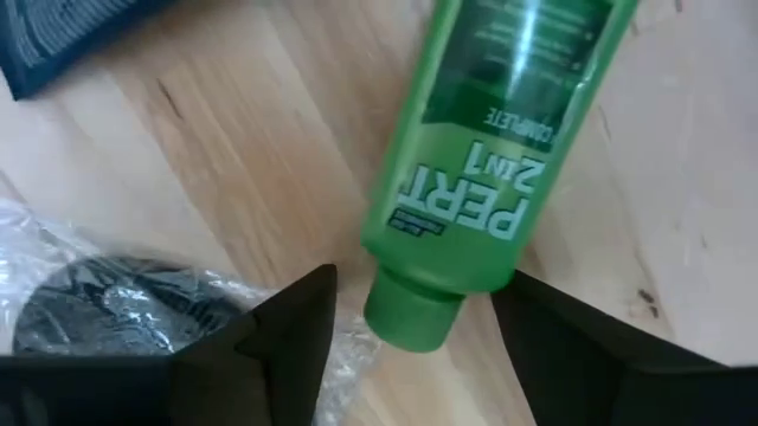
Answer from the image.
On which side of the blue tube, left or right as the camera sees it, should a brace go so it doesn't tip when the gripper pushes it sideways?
left

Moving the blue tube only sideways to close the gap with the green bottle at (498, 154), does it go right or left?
right

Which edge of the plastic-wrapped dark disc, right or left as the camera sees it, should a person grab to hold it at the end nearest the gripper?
right

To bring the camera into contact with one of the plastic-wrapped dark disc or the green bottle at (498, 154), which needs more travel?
the plastic-wrapped dark disc

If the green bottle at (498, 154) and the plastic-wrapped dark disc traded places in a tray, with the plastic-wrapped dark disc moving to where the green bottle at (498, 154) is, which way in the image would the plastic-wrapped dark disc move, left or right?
right

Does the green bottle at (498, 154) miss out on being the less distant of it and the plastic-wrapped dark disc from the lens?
no

